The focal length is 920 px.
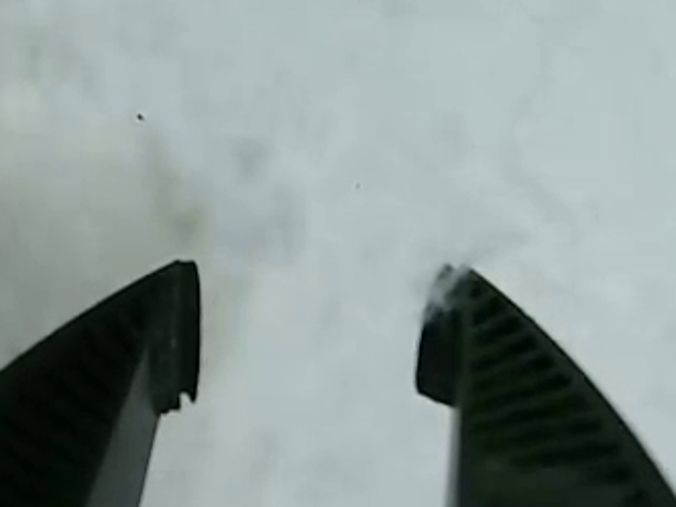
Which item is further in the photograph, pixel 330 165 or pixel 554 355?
pixel 330 165

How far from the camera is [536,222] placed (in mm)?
214

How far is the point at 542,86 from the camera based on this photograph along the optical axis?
0.728ft

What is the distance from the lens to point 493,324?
123 mm

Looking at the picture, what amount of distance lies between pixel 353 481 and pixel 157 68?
0.104 meters

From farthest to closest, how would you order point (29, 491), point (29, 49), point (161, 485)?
point (29, 49), point (161, 485), point (29, 491)

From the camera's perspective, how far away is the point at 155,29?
0.219m

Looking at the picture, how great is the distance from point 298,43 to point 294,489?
10.2 cm

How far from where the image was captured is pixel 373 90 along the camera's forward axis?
219mm

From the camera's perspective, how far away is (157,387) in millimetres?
122

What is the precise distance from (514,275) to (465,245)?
0.48 inches

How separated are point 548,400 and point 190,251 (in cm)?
11.4

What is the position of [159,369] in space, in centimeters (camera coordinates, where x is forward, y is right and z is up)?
(12.1, -2.3, -1.5)

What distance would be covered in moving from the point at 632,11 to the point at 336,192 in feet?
0.280

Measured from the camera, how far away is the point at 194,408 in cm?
19.8

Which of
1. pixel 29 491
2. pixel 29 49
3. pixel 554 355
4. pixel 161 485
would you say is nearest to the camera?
pixel 29 491

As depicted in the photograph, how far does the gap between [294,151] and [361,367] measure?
0.051 metres

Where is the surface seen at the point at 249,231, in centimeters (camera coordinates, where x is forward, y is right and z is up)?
(20.8, -2.0, 0.5)

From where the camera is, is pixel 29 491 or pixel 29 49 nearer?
pixel 29 491

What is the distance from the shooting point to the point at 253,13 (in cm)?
22.2

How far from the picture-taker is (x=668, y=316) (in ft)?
0.690

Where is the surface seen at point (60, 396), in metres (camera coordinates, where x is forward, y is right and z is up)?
(0.103, -0.031, -0.016)

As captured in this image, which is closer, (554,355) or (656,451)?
(554,355)
